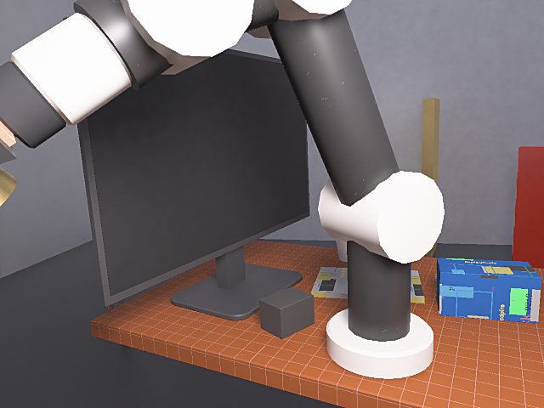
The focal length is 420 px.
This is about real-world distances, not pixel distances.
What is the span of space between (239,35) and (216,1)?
30 millimetres

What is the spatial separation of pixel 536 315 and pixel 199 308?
512mm

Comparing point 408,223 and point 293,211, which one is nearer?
point 408,223

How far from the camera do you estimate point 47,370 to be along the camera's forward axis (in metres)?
1.849

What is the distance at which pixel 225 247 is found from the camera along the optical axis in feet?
2.406

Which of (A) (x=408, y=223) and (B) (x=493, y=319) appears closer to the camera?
(A) (x=408, y=223)

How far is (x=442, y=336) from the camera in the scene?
582 mm

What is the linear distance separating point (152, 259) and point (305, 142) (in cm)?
49.2

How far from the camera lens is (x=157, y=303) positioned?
73.9cm

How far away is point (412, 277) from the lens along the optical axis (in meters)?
0.775

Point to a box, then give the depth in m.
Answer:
[286,312], 0.594 m

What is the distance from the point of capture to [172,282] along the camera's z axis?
2.748 feet

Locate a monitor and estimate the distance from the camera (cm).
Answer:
(196, 181), 66.1 cm

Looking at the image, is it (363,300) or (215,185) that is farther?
(215,185)

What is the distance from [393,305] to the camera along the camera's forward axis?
1.643 feet

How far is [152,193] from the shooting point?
23.09 inches

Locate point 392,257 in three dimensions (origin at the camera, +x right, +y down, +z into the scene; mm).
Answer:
(134, 59, 463)

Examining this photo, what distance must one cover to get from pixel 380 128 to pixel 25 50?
0.335m

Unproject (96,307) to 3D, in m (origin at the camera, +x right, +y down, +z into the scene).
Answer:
(-1.051, 0.618, 2.491)
